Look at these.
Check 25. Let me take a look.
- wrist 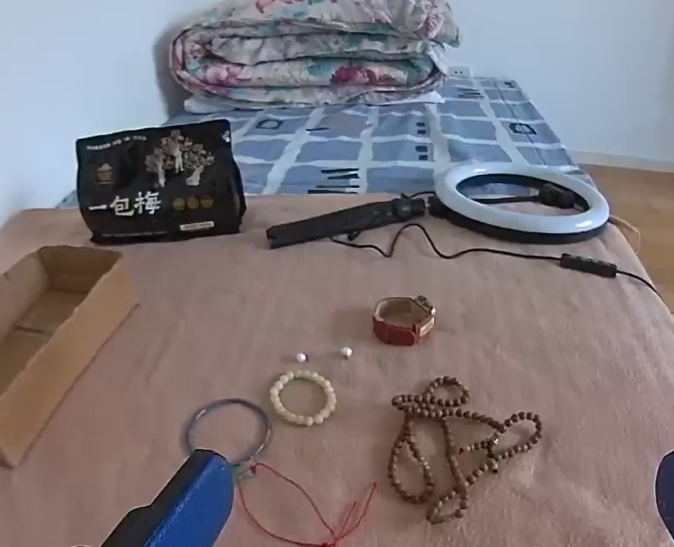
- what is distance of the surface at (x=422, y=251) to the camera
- about 59.3 centimetres
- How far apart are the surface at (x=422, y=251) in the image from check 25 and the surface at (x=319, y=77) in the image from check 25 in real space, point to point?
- about 79.9 centimetres
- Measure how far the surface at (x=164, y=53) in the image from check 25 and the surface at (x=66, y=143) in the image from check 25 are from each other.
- about 47.8 centimetres
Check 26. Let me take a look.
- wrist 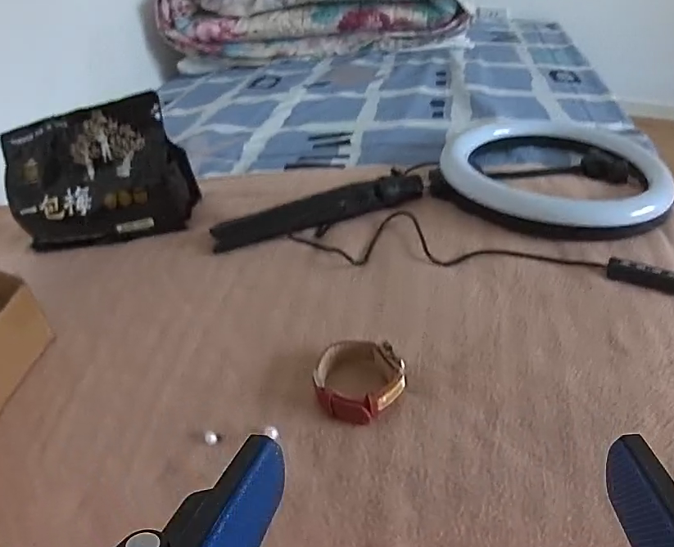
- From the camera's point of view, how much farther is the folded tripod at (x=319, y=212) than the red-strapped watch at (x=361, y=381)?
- about 15.2 centimetres
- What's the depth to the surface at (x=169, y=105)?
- about 98.2 centimetres
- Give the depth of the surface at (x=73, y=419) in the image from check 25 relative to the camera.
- about 40.6 centimetres
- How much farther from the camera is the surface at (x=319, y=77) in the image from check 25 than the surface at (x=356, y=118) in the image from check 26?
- 48.6 centimetres
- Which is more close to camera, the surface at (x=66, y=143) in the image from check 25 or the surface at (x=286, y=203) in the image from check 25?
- the surface at (x=286, y=203) in the image from check 25
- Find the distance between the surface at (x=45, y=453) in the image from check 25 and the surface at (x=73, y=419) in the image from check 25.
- about 4.4 centimetres
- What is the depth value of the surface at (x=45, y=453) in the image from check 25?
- about 37.3 centimetres
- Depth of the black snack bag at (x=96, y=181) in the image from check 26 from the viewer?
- about 49.8 centimetres
